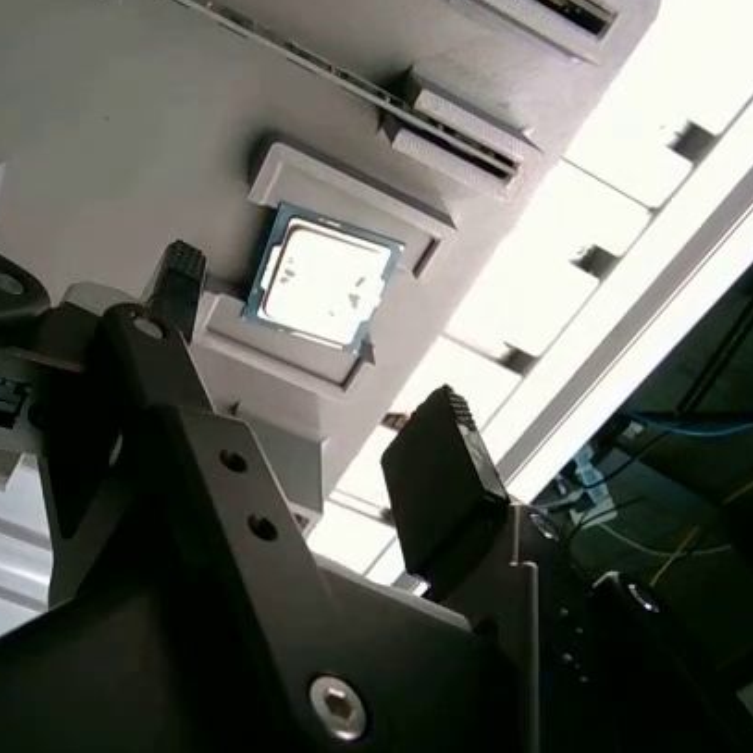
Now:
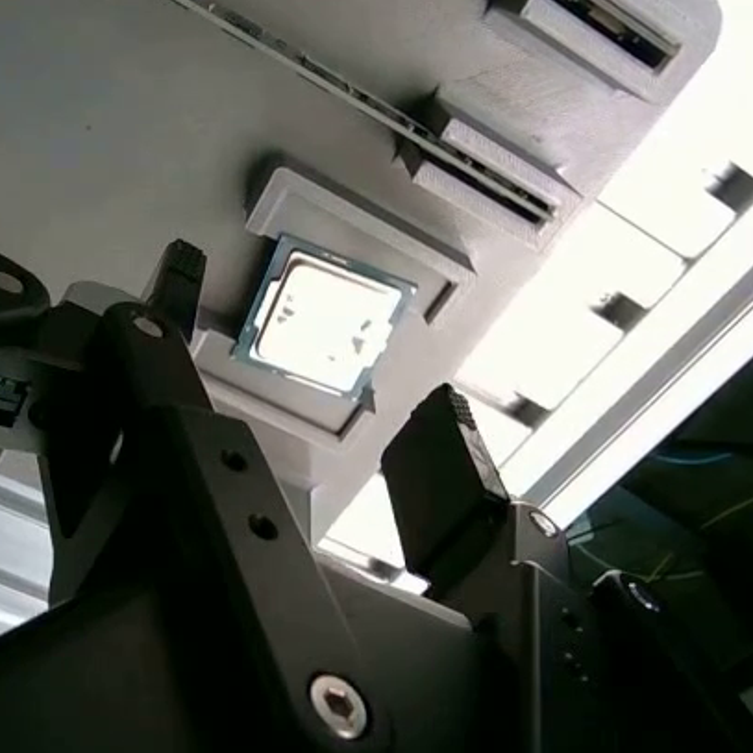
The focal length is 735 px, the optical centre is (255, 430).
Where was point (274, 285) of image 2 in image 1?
[276, 250]
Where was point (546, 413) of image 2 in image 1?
[534, 360]
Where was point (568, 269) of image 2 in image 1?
[543, 224]
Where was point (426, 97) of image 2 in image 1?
[402, 73]
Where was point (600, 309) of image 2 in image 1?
[578, 262]
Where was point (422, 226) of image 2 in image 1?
[406, 190]
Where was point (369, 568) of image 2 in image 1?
[379, 518]
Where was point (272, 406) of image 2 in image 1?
[280, 361]
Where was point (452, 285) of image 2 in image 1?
[436, 242]
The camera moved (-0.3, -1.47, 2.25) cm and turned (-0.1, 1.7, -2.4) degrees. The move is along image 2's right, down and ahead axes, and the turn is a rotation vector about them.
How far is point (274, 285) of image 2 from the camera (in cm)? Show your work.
In image 1: (276, 250)
Lens distortion: small
With the camera's turn undone = (276, 250) rotated by (0.1, -1.7, 2.4) degrees = (262, 249)
Parallax in y = 249 - 285 = -36 px
Pixels from centre = 249 - 430 = -181 px
Depth = (focal length * move down - pixels from centre * move ahead) / parallax = (735 * (-1.47) - (-181) * 2.25) / (-36) = (-1080.45 - (-407.25)) / (-36) = -673.2 / (-36) = 18.7 cm
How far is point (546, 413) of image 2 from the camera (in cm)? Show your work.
In image 1: (534, 360)
Lens distortion: small
With the camera's turn undone = (534, 360) rotated by (0.1, -1.7, 2.4) degrees = (512, 371)
Parallax in y = 371 - 413 = -42 px
Pixels from centre = 371 - 430 = -59 px
Depth = (focal length * move down - pixels from centre * move ahead) / parallax = (735 * (-1.47) - (-59) * 2.25) / (-42) = (-1080.45 - (-132.75)) / (-42) = -947.7 / (-42) = 22.6 cm
